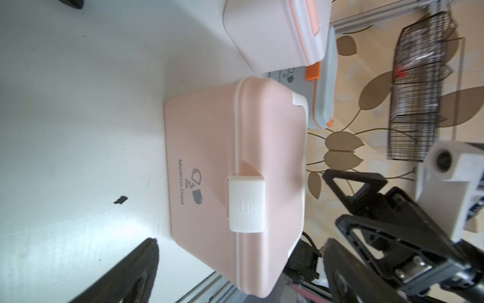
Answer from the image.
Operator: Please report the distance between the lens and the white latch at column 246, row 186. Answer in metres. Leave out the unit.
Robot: 0.143
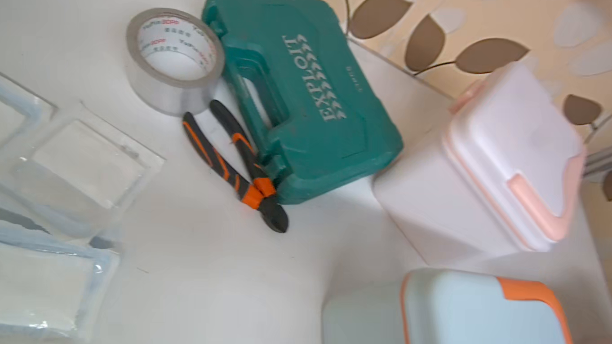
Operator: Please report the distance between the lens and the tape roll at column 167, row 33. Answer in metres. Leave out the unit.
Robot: 0.334
